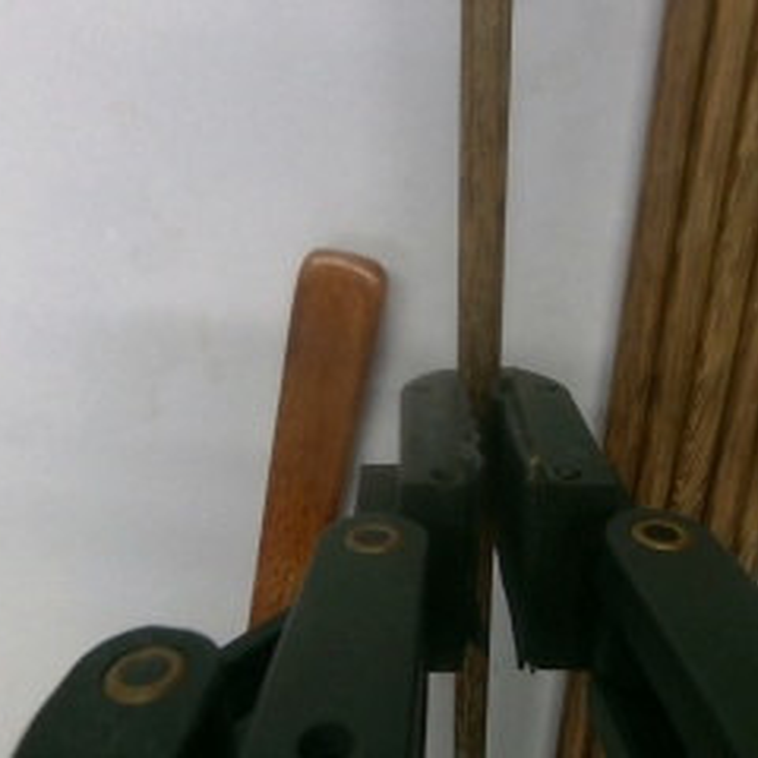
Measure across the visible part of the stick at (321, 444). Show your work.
Real size ≈ 1.4 cm
Opposite edges: (275, 436), (353, 450)
Size in the image = √((353 - 275)² + (450 - 436)²) = 79 px
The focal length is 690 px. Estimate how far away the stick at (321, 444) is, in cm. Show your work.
Distance from the camera = focal length × real size / size in the image = 690 × 1.4 / 79 = 12.2 cm
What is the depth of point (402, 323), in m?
0.128
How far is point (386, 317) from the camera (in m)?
0.128
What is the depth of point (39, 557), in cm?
13.9
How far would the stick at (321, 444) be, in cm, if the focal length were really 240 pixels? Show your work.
Distance from the camera = focal length × real size / size in the image = 240 × 1.4 / 79 = 4.3 cm
